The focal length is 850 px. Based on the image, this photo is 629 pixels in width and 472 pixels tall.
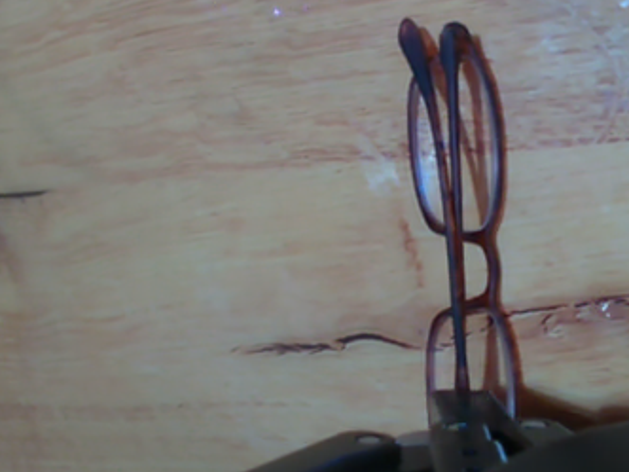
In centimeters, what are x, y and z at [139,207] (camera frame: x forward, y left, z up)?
(30.3, 6.2, 1.0)

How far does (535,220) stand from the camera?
22.9 centimetres

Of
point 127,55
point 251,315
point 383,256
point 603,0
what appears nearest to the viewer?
point 603,0

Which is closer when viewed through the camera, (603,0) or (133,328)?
(603,0)

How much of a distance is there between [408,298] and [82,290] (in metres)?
0.133

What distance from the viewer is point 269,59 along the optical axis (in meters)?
0.270

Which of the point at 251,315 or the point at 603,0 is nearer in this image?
the point at 603,0

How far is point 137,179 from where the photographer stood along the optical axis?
30.2 centimetres

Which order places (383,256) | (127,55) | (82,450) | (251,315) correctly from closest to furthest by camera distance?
(383,256) → (251,315) → (127,55) → (82,450)

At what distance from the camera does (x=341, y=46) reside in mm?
257

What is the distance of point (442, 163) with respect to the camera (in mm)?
241

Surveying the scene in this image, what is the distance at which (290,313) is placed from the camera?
27.2cm

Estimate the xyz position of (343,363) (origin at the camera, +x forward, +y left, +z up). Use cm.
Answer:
(26.3, -0.9, -3.9)

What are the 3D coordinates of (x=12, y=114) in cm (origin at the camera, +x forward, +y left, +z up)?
(33.3, 11.7, 4.7)

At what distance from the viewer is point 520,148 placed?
23.0 centimetres

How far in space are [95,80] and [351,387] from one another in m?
0.145

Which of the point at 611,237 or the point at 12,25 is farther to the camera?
the point at 12,25

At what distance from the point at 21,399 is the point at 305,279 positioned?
0.468 ft

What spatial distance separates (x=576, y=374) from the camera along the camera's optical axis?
0.227m

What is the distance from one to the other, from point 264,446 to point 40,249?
4.71 inches

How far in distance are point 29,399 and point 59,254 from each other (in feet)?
0.197

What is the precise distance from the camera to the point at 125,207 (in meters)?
0.306

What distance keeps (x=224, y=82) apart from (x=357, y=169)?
0.057 metres
